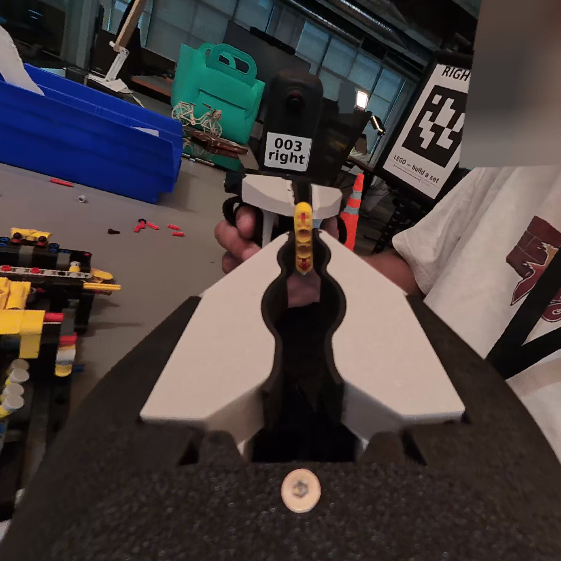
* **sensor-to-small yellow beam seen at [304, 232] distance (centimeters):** 13.3
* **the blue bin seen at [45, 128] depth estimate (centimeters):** 43.0
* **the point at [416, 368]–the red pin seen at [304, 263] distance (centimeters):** 7.4
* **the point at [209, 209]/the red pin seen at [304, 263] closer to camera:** red pin seen at [304, 263]
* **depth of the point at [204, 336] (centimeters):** 8.4
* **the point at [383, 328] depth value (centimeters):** 8.3
